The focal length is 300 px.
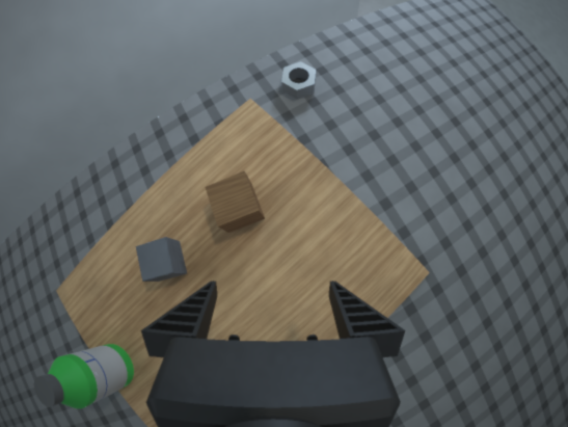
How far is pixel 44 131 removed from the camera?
0.560 m

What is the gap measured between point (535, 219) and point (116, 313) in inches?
20.93

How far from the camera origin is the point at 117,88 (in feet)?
2.010

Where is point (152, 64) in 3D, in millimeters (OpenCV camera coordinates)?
(-319, -362, 614)

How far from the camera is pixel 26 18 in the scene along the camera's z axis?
30.9 centimetres

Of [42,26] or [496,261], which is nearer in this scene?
[496,261]

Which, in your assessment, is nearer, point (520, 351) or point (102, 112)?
point (520, 351)

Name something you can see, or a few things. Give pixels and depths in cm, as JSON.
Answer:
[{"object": "nut", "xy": [298, 73], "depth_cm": 33.9}, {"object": "bottle", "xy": [85, 376], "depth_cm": 20.7}, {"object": "cube", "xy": [234, 203], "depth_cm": 27.5}]

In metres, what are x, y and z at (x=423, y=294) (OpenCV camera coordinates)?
(0.148, 0.086, 0.285)

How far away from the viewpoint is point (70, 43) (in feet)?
1.386

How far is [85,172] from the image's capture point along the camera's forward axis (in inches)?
13.63

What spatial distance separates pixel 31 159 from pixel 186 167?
2.099ft

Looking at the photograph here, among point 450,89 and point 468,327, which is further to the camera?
point 450,89

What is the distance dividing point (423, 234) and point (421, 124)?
0.134 meters

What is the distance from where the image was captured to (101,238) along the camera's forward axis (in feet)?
1.056

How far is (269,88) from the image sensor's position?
0.348m

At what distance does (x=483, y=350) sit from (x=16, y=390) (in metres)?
0.681

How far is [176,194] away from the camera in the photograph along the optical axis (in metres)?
0.325
